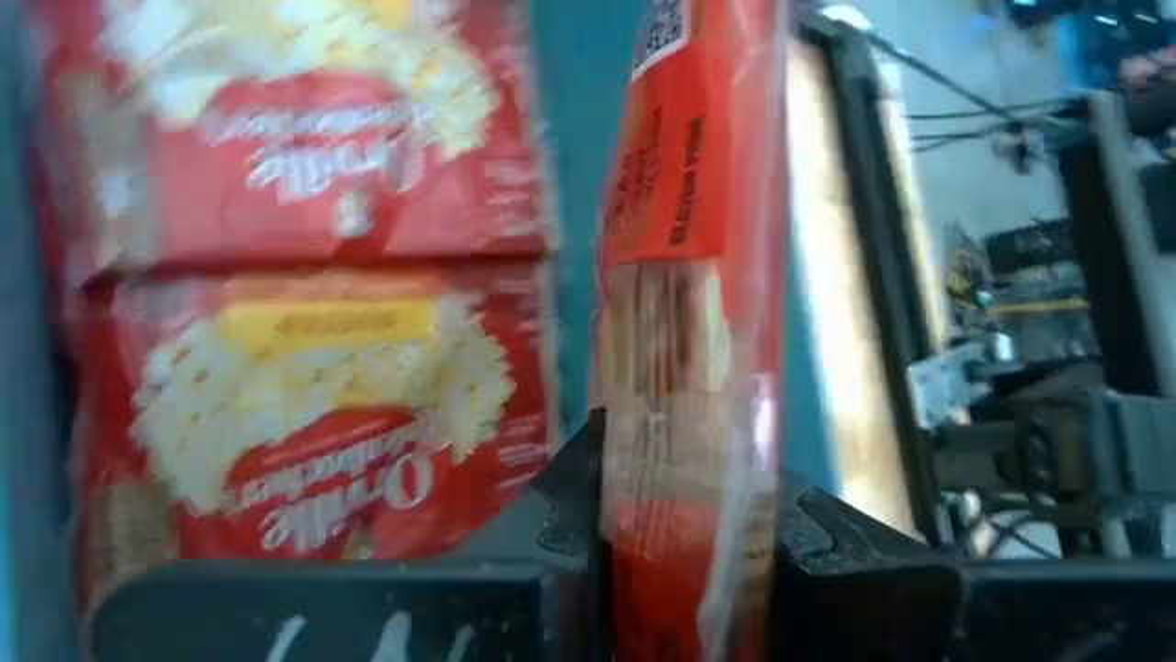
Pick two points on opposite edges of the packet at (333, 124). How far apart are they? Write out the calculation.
True span ≈ 14.2 cm
Edge pixels: (52, 143), (531, 112)
Apparent span = √((531 − 52)² + (143 − 112)²) = 480 px
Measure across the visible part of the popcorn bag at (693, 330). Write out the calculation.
True span ≈ 2.1 cm
Edge pixels: (597, 328), (781, 333)
Apparent span = √((781 − 597)² + (333 − 328)²) = 184 px
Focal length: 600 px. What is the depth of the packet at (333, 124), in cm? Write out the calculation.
Distance from the camera = focal length × true span / apparent span = 600 × 14.2 / 480 = 17.8 cm
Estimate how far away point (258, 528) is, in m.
0.159
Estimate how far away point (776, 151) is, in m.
0.063
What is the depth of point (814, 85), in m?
0.483
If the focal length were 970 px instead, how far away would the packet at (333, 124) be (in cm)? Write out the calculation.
Distance from the camera = focal length × true span / apparent span = 970 × 14.2 / 480 = 28.7 cm
